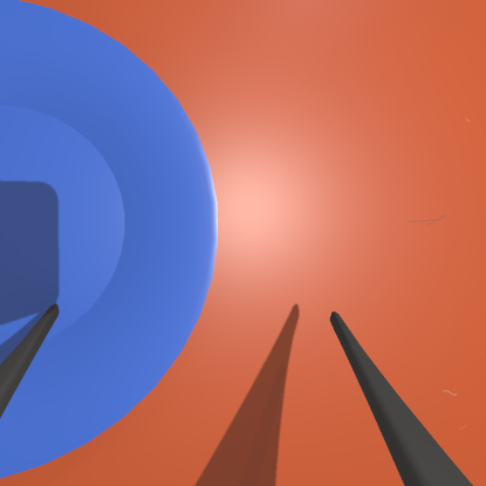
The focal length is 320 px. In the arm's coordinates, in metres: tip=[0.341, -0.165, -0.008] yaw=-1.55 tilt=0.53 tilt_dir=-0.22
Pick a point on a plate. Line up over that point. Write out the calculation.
Plate: at (31, 224)
Going straight down, the gripper lands at: (192, 303)
Offset right in the picture ≈ -0.066 m
Offset up in the picture ≈ 0.033 m
Picture right, in the arm's axes = (cos(yaw), sin(yaw)) = (cos(-1.55), sin(-1.55)) = (0.021, -1.000)
Picture up, in the arm's axes = (-sin(yaw), cos(yaw)) = (1.000, 0.021)
Move = offset right × picture right + offset up × picture up = -0.066 × (0.021, -1.000) + 0.033 × (1.000, 0.021) = (0.032, 0.067) m
Target = tip + move = (0.341, -0.165) + (0.032, 0.067) = (0.373, -0.098) m
Length of the move = √(0.032² + 0.067²) = 0.074 m
Lined up already (within 0.02 m)? 0.074 ≥ 0.02, so no
